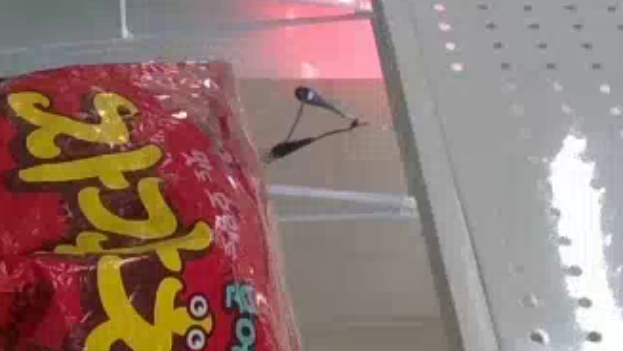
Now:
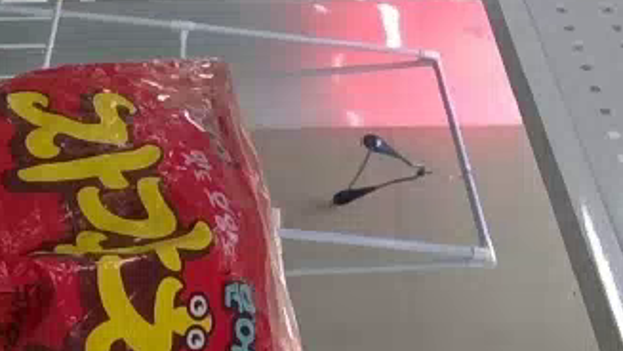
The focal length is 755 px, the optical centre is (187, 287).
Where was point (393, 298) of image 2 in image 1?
[328, 247]
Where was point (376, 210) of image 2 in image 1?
[312, 161]
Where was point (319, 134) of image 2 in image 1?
[259, 86]
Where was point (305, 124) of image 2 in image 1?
[246, 77]
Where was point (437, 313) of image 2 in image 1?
[370, 261]
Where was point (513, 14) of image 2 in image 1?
out of view
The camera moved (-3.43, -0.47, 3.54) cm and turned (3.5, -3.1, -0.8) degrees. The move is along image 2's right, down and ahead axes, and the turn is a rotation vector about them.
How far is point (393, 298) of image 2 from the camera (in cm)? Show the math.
In image 1: (328, 247)
Lens distortion: small
With the camera's turn undone = (328, 247) rotated by (-3.5, 3.1, 0.8) degrees = (371, 295)
Shift in x = 371 - 393 = -22 px
Pixels from centre = 371 - 187 = 184 px
Depth = (focal length * move right - pixels from centre * move ahead) / shift = (755 * (-3.43) - 184 * 3.54) / (-22) = (-2589.65 - 651.36) / (-22) = -3241.01 / (-22) = 147.3 cm
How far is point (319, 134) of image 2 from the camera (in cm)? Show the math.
In image 1: (259, 86)
Lens distortion: small
With the camera's turn undone = (259, 86) rotated by (-3.5, 3.1, 0.8) degrees = (302, 135)
Shift in x = 302 - 319 = -17 px
Pixels from centre = 302 - 187 = 115 px
Depth = (focal length * move right - pixels from centre * move ahead) / shift = (755 * (-3.43) - 115 * 3.54) / (-17) = (-2589.65 - 407.1) / (-17) = -2996.75 / (-17) = 176.3 cm
